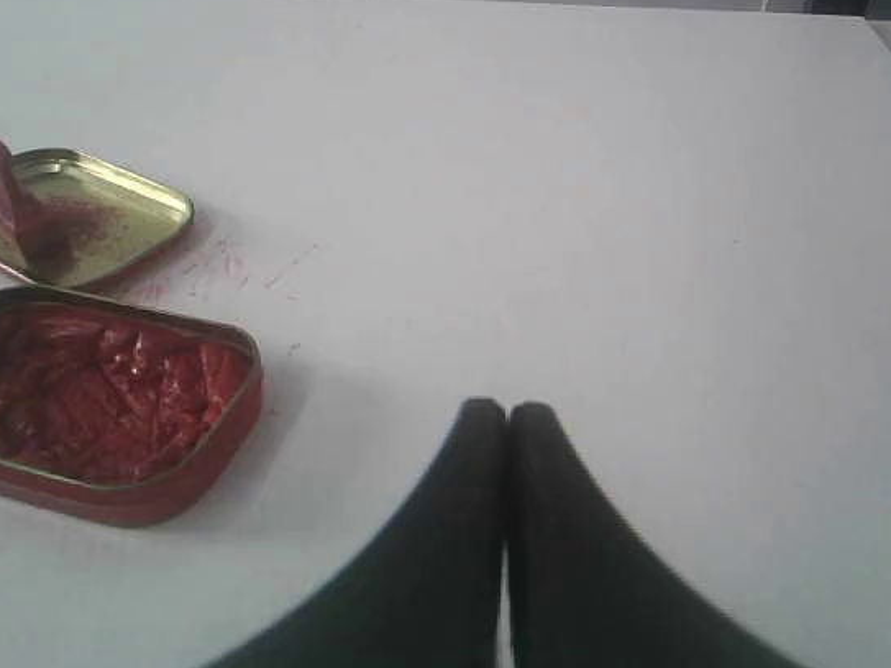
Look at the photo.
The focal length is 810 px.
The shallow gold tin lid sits 15.1 inches from the gripper's fingertips.
